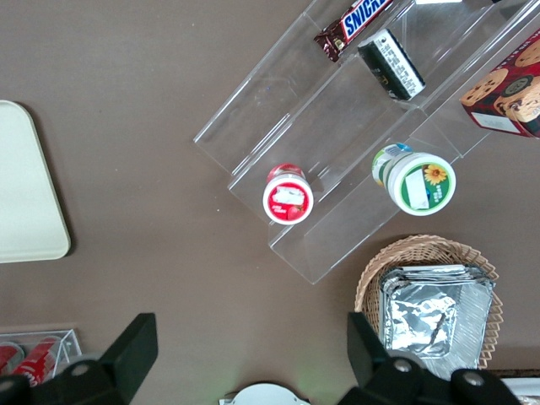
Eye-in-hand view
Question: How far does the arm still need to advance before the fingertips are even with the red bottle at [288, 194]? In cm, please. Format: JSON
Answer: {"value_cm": 20.1}

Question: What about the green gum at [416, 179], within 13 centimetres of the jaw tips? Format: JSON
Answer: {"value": false}

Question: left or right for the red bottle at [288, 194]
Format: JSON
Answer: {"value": "right"}

